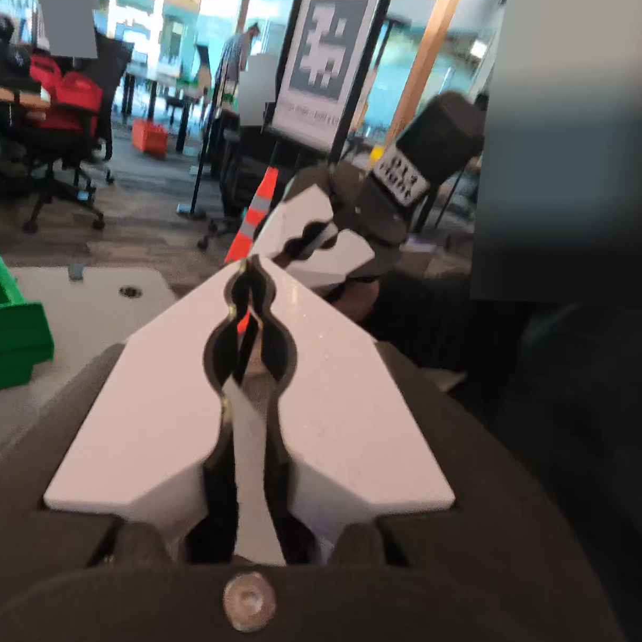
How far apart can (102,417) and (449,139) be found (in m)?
0.266

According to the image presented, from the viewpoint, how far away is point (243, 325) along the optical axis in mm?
712

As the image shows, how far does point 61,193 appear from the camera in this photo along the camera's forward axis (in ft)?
7.955

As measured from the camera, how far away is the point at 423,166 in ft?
0.980

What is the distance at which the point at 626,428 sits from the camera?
326 mm

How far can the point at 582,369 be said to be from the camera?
0.362m

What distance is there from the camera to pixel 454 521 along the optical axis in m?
0.066

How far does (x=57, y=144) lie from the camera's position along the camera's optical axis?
6.403 feet

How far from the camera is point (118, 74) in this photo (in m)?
2.075

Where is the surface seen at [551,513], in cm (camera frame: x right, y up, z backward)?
(3.2, -2.8, -7.0)

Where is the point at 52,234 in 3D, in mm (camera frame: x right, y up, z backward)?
(-1476, 477, -2074)

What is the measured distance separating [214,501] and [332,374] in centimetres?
3.3

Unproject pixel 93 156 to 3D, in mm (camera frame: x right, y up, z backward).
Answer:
(-1276, 919, -2139)

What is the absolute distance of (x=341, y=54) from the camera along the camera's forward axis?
2.190 feet
